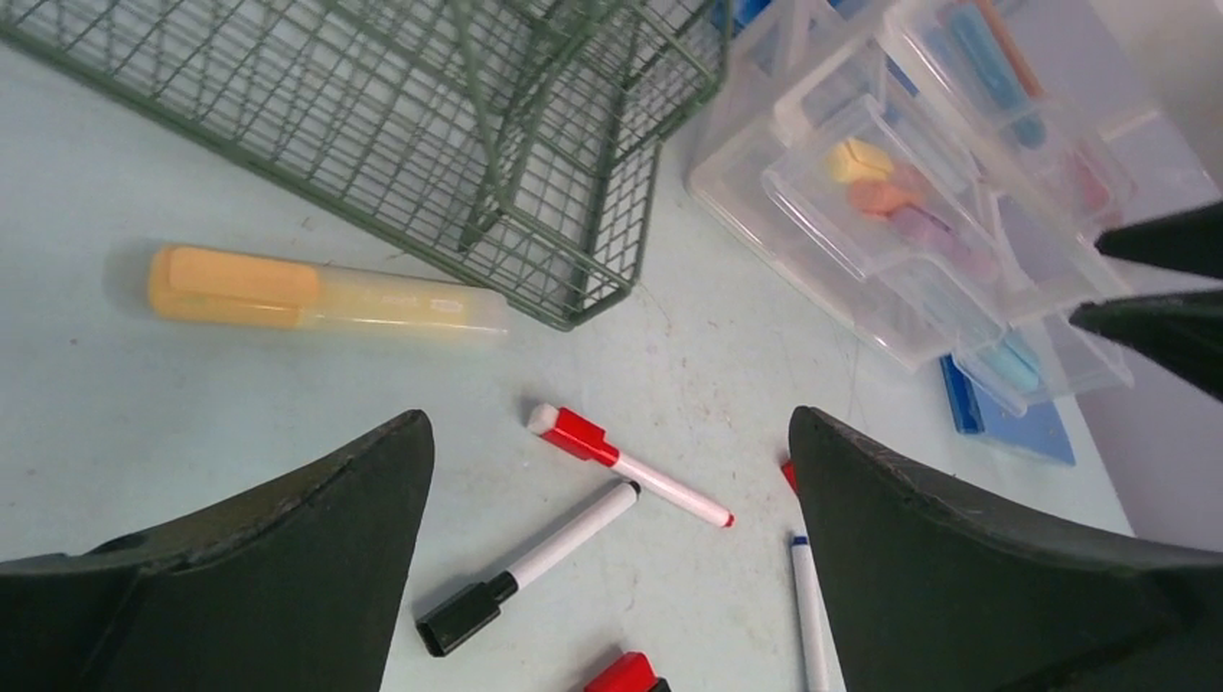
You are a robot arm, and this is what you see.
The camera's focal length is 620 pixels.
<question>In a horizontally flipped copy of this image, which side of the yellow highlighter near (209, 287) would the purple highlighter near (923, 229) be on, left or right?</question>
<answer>Left</answer>
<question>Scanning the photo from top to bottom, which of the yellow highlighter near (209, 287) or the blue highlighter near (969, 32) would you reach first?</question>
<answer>The blue highlighter</answer>
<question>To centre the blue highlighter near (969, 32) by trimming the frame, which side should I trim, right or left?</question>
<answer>Left</answer>
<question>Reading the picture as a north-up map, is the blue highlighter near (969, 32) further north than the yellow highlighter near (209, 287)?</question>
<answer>Yes</answer>
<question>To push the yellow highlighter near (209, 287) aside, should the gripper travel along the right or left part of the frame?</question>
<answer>Left</answer>
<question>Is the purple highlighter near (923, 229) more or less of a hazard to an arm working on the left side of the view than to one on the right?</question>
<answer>Less</answer>
